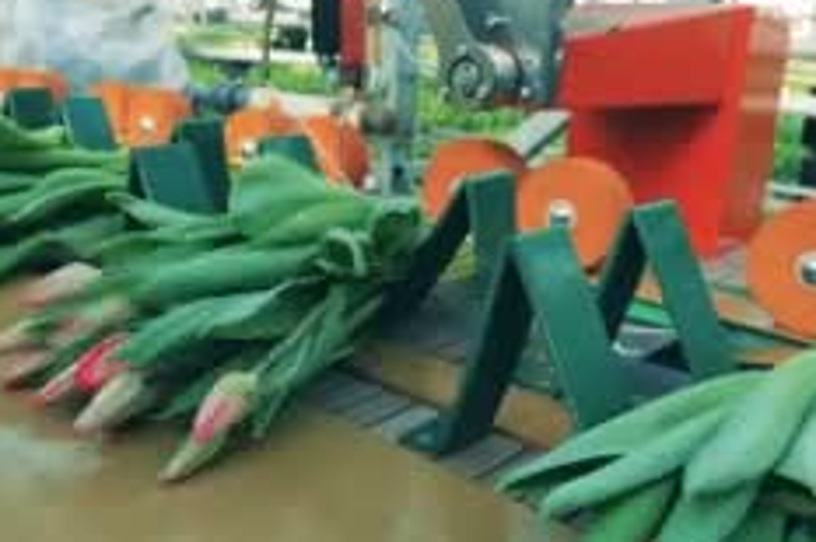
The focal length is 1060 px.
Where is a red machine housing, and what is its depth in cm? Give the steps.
Location: (681, 106)
Edge pixels: (597, 5), (761, 215)
Apparent size = sqrt((761 - 597)^2 + (215 - 5)^2) = 266 px
Real size ≈ 26.8 cm
Depth = focal length * real size / apparent size = 1060 * 26.8 / 266 = 106.8 cm
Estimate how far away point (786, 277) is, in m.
0.71
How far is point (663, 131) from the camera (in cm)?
109.4
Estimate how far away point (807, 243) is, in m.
0.70
